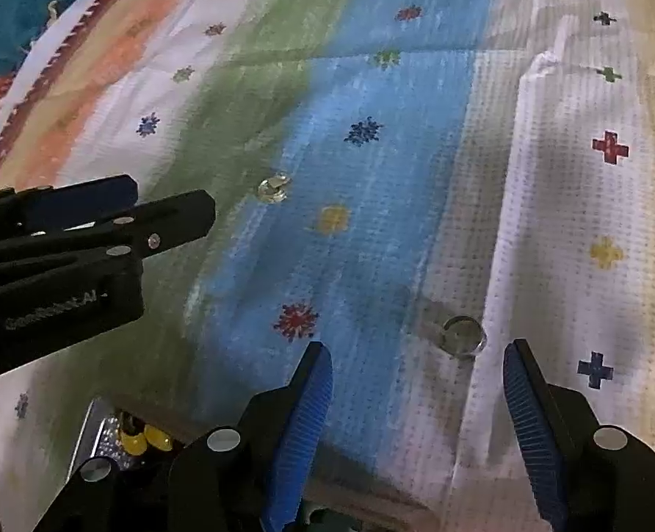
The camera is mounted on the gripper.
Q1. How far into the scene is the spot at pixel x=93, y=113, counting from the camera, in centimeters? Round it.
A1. I'd say 37 centimeters.

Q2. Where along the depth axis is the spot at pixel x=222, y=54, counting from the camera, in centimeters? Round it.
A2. I'd say 34 centimeters.

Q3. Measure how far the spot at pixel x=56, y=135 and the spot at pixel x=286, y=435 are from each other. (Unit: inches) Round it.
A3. ~17 inches

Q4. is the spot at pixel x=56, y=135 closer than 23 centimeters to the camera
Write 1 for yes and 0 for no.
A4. 0

